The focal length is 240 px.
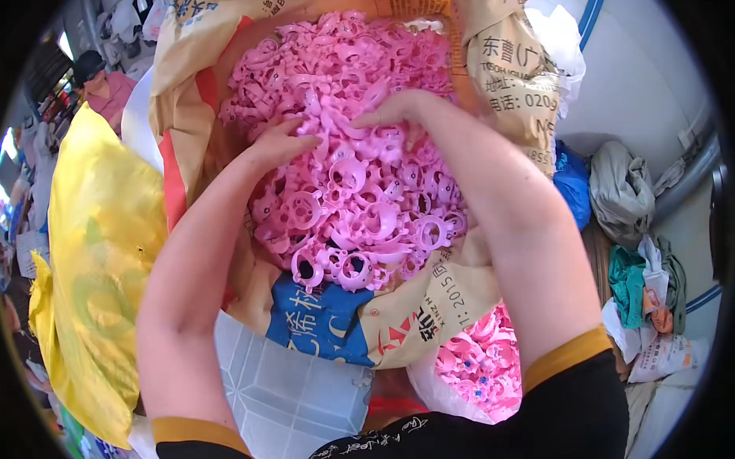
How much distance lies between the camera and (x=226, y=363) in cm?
34.3

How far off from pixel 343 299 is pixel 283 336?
0.116m

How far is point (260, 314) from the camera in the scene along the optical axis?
0.848 ft

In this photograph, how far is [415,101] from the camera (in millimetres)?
286

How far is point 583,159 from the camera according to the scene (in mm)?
1038

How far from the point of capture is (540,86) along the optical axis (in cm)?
17.4

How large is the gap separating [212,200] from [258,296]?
0.129 meters

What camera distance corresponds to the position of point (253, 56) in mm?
400

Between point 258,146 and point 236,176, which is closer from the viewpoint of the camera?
point 236,176

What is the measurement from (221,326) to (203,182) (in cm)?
27.5

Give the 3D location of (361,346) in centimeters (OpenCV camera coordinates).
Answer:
(-0.8, 17.0, 32.2)

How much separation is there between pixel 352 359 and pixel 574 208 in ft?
4.168

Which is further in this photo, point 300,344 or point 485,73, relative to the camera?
point 300,344

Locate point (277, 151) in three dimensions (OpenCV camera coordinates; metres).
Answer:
(-0.121, -0.105, 0.296)

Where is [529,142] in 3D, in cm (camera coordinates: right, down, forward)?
(18.2, -9.6, 21.2)

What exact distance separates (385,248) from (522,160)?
0.292 m

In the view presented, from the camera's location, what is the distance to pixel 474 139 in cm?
20.4

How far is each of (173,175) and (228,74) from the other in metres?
0.314

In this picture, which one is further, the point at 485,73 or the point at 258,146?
the point at 258,146

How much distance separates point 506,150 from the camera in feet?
0.589

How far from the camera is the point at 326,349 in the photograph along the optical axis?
0.934 feet
